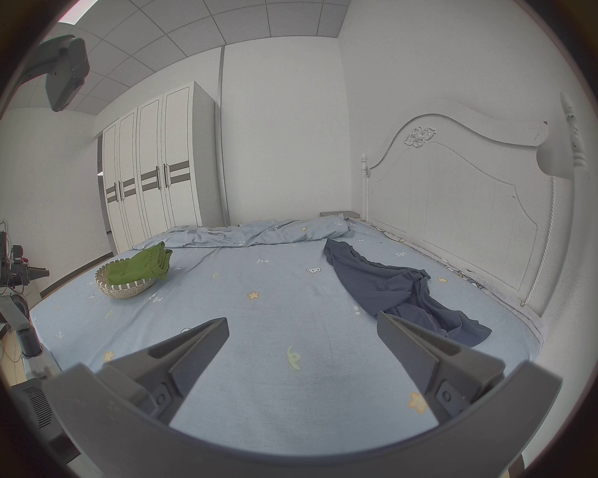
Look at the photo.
depth check: the spot at pixel (358, 361) beyond the spot at pixel (228, 235)?
A. No B. Yes
=> A
depth check: the spot at pixel (242, 203) beyond the spot at pixel (385, 246)?
A. No B. Yes
=> B
depth check: the spot at pixel (330, 168) beyond the spot at pixel (323, 316)?
A. Yes B. No
=> A
How far away does the spot at pixel (308, 118) sit from the point where this was shot?
A. 239.5 cm B. 161.8 cm
=> B
If you measured straight from the spot at pixel (358, 361) to the spot at pixel (323, 316) with a ruler, what would you get?
A. 13.6 cm B. 6.3 cm
=> A
